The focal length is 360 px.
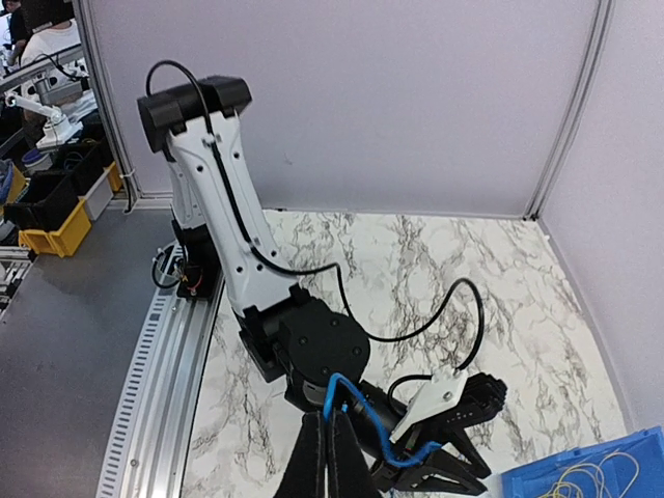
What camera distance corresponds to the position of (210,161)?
28.4cm

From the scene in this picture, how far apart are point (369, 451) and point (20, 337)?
26.78 inches

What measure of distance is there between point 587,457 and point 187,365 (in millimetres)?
598

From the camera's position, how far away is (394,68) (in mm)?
618

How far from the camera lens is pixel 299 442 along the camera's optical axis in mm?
74

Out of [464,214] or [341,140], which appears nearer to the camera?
[341,140]

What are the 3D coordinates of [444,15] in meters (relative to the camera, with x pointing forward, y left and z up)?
(0.533, -0.220, 0.421)

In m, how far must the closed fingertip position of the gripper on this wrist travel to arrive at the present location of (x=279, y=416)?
0.416

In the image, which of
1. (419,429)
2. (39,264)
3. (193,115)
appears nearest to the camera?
(419,429)

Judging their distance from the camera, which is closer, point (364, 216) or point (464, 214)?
point (364, 216)

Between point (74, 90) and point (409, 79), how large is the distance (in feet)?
2.566

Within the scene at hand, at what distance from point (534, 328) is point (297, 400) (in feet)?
1.601

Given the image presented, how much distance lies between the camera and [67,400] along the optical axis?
1.449 ft

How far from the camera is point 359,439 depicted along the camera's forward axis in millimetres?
266

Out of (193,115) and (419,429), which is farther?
(193,115)

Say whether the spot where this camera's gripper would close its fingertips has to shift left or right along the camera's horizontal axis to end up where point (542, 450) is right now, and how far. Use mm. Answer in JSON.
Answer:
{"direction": "right", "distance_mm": 324}

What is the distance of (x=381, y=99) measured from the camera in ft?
2.179

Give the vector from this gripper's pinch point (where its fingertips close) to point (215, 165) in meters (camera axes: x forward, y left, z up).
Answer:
(0.193, 0.092, 0.120)

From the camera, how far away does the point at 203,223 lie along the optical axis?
53.8 centimetres

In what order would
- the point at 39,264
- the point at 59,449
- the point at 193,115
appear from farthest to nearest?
the point at 39,264 > the point at 59,449 > the point at 193,115

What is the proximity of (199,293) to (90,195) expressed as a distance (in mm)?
399

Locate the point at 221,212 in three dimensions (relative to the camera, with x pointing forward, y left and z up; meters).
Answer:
(0.293, 0.086, 0.029)

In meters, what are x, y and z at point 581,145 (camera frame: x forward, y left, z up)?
(0.626, -0.568, 0.222)

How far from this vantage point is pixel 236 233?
29.9cm

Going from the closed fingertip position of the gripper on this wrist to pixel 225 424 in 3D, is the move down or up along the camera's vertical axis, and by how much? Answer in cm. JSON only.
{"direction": "down", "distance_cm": 19.7}

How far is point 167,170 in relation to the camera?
78.6 centimetres

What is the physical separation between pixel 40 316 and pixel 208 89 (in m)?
0.601
